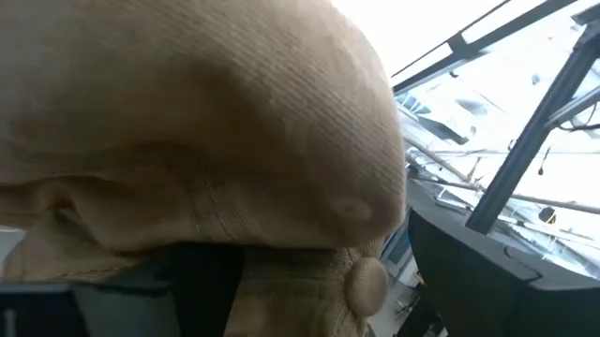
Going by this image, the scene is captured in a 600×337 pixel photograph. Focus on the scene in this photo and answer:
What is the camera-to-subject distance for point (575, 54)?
2.054ft

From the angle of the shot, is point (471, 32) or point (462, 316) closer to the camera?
point (462, 316)

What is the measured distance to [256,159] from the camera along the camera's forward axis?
0.068m

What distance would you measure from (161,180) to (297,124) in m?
0.039

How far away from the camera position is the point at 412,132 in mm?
4445

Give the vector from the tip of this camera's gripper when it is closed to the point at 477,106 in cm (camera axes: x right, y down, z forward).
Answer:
(209.0, -79.9, 350.4)

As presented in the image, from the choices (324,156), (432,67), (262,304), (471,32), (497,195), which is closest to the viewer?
(324,156)

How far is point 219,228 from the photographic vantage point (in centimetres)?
7.2

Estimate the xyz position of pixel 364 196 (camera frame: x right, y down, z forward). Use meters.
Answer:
(0.014, 0.006, 0.071)

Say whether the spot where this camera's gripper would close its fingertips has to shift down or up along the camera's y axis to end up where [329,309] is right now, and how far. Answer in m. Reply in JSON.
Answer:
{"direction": "down", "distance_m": 0.019}

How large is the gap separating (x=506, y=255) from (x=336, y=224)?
0.131ft

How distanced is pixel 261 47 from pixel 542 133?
2.493ft

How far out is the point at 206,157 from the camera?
0.071 m

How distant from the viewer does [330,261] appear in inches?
3.31

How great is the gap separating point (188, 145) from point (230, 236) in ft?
0.077

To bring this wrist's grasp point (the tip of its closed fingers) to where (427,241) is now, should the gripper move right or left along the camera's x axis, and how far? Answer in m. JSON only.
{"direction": "right", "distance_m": 0.028}

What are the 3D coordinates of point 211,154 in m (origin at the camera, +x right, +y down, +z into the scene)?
(-0.021, -0.004, 0.070)

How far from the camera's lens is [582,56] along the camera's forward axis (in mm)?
613

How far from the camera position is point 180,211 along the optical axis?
0.072 m

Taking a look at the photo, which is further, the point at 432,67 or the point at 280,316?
the point at 432,67

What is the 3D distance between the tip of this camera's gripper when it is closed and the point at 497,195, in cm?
65.9

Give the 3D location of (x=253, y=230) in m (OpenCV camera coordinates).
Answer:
(-0.012, 0.014, 0.073)

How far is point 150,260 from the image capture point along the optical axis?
6.8cm

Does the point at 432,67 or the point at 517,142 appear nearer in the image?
the point at 517,142

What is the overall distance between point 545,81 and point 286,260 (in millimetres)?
3770

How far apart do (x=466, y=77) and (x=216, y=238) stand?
3992 millimetres

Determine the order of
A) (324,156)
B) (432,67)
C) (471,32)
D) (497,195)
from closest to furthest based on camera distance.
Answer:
(324,156) < (497,195) < (471,32) < (432,67)
